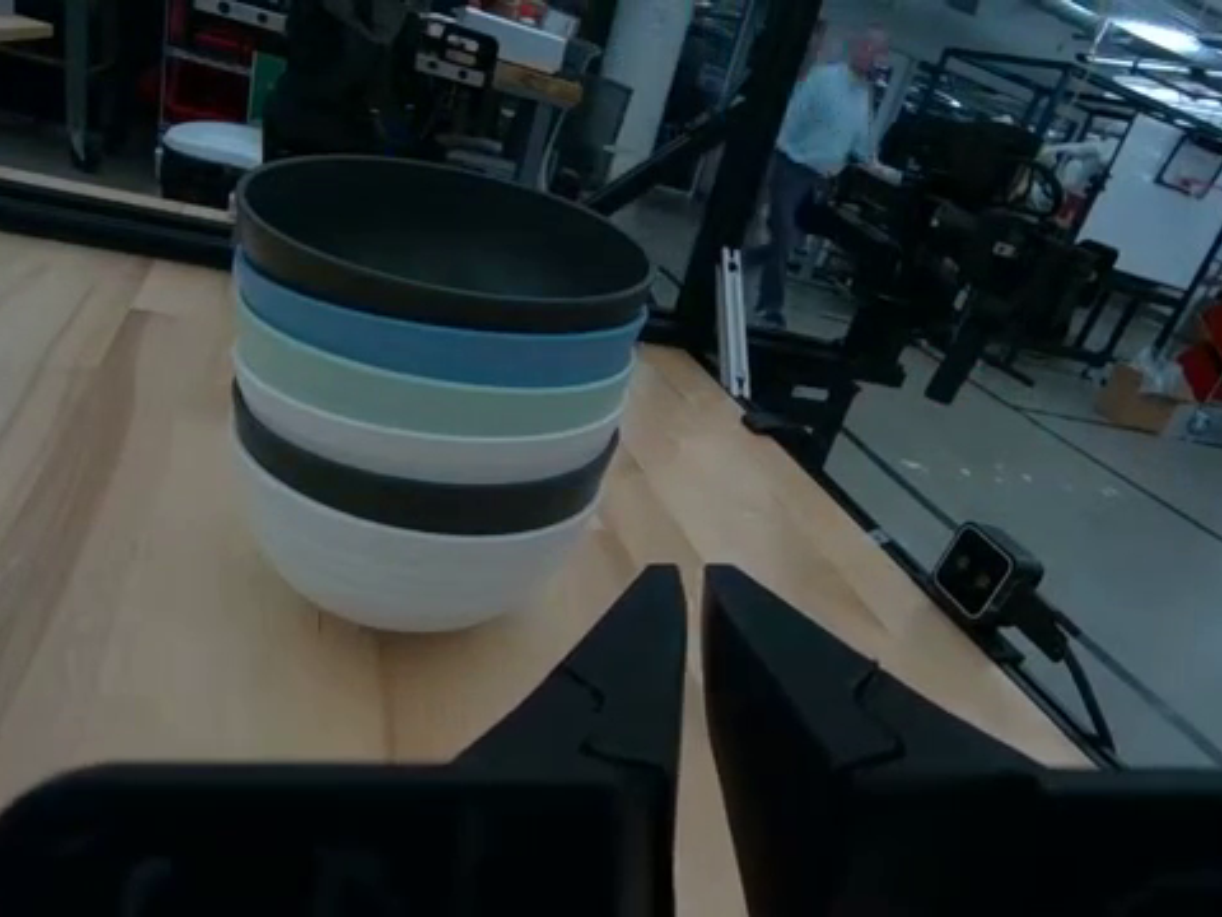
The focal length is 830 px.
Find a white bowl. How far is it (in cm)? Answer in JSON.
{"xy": [406, 582], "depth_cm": 29.1}
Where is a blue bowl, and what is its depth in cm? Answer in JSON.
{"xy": [456, 355], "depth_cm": 25.2}
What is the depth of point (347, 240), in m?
0.333
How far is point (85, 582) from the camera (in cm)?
30.6
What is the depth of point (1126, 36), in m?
4.768
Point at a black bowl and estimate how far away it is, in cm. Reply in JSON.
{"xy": [406, 240], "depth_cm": 35.2}
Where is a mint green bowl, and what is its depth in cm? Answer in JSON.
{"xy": [378, 396], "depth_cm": 25.7}
